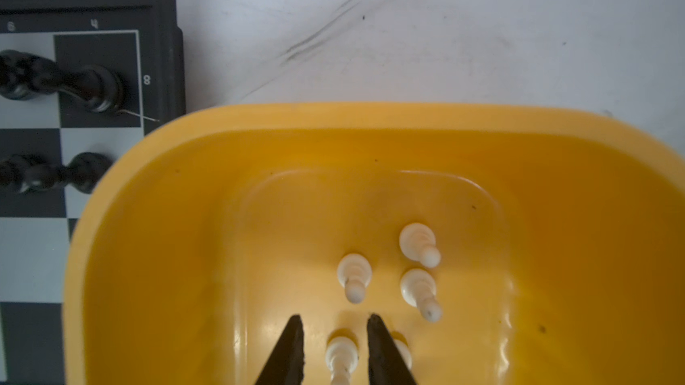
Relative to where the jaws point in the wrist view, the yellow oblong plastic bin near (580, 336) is 3 mm down.
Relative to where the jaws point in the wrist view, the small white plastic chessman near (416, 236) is 13 mm up.
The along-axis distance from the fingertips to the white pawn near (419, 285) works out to 23 mm.
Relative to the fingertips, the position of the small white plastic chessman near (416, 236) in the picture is higher.
